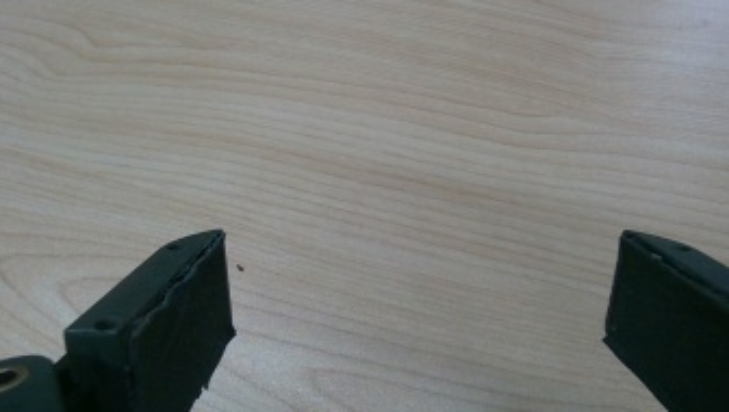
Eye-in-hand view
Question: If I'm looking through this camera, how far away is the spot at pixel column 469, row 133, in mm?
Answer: 187 millimeters

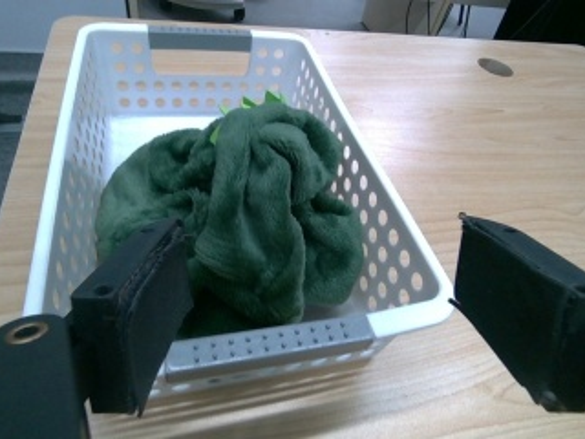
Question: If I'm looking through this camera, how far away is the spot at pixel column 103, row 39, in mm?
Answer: 285 millimeters

